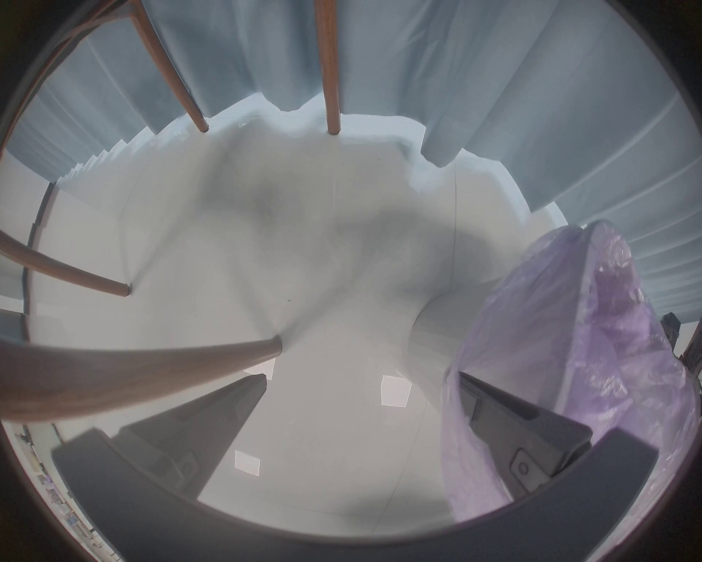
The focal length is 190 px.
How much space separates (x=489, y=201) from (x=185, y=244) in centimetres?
60.2

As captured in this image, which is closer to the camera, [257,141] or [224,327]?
[224,327]

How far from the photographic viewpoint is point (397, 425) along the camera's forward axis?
0.250 meters

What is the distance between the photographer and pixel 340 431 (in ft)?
0.801

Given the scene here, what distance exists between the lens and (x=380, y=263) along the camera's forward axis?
28.9cm

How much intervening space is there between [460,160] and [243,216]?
44.2cm

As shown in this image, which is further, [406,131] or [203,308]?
[406,131]

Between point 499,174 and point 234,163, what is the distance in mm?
575

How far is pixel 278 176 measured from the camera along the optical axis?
306 millimetres

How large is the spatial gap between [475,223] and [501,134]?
0.173 m

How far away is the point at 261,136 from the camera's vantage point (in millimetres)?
319

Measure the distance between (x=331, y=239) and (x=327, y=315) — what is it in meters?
0.117

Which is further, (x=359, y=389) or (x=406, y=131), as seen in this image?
(x=406, y=131)

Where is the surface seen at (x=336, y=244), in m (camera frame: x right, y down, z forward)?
(-0.024, -0.057, 0.291)

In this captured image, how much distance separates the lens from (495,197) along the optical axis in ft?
1.044

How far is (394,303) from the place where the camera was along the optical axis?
28.2cm

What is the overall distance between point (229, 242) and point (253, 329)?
0.153 metres

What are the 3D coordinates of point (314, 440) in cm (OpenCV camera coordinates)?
(-5.8, 24.8, 23.9)

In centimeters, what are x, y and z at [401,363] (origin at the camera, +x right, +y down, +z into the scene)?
(7.6, 12.4, 26.9)

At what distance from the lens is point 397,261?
0.954 feet

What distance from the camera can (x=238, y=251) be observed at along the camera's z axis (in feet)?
0.935
